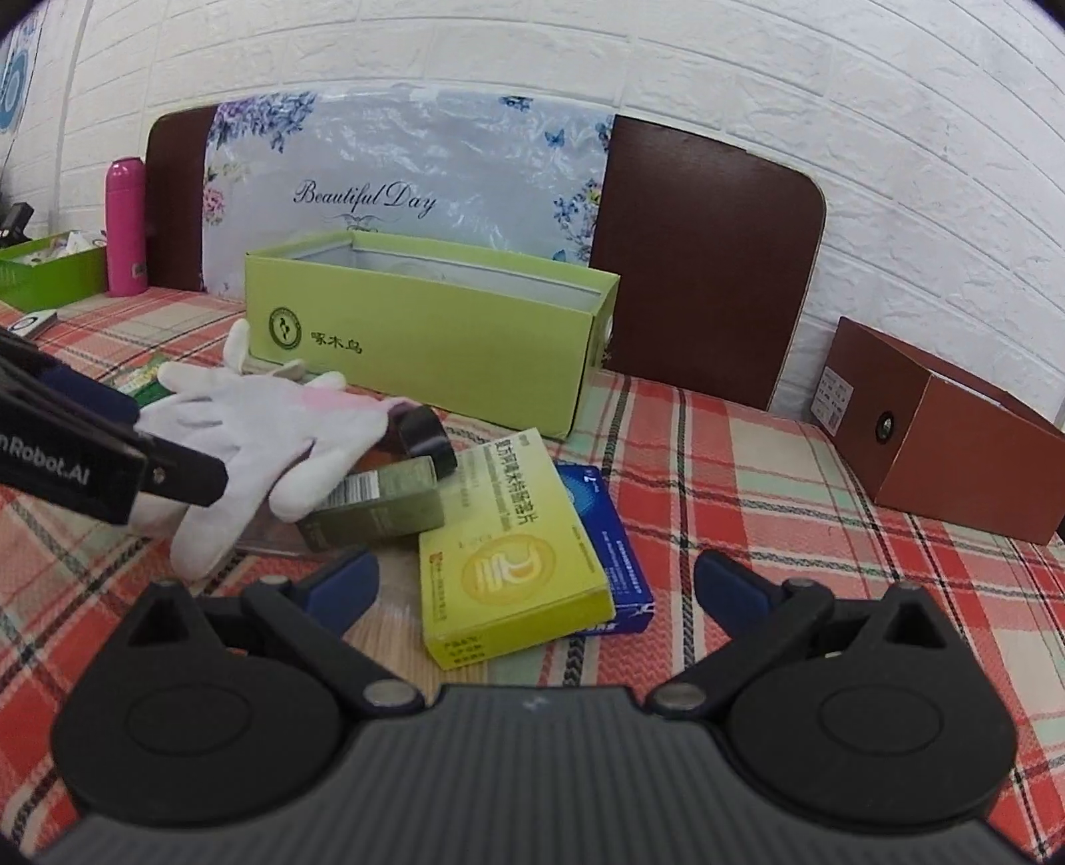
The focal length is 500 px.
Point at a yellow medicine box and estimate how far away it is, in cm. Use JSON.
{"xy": [513, 566], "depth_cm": 17.7}
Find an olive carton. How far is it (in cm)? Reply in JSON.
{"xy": [380, 506], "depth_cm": 19.1}
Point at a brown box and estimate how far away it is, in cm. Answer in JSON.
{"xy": [946, 446], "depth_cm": 28.0}
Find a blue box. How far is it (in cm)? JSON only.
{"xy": [613, 533], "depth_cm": 23.2}
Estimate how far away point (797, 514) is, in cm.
29.6
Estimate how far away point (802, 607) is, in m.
0.07
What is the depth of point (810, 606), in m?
0.07
